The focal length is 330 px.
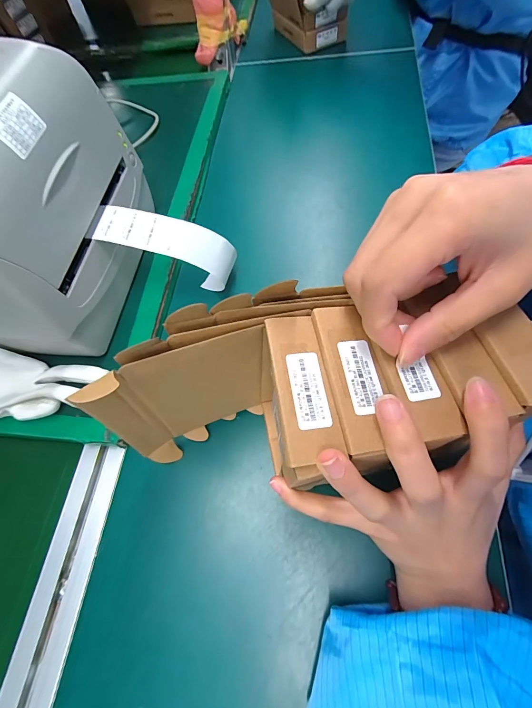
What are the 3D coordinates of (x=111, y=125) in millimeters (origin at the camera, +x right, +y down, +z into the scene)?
(-141, -209, 303)

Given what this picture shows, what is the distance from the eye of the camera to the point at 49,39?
599 mm

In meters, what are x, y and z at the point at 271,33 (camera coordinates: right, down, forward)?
(0.011, -0.573, 0.593)

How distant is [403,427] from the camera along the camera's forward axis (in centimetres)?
14.2

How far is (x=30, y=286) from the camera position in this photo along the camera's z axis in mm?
228

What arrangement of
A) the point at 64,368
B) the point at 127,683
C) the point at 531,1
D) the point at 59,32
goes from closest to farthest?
the point at 127,683
the point at 64,368
the point at 531,1
the point at 59,32

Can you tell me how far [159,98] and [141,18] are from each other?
26.3cm

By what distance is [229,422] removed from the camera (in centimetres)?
29.5

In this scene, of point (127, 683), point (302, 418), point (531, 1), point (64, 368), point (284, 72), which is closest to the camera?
point (302, 418)

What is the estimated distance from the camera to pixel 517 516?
225 millimetres

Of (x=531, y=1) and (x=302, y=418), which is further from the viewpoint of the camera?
(x=531, y=1)

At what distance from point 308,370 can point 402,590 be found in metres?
0.156

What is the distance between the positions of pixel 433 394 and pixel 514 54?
2.531 feet

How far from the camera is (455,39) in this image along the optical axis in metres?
0.567

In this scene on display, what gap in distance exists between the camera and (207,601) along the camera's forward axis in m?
0.239

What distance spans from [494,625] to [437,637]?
0.029m

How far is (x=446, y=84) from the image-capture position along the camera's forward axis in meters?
0.601

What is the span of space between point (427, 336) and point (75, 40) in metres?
0.933

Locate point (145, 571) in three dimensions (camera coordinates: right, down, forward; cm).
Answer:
(-9.1, 16.6, 25.3)

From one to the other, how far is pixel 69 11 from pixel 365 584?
1061 millimetres

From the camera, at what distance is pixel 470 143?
67.8 centimetres

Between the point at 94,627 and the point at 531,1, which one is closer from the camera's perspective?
the point at 94,627
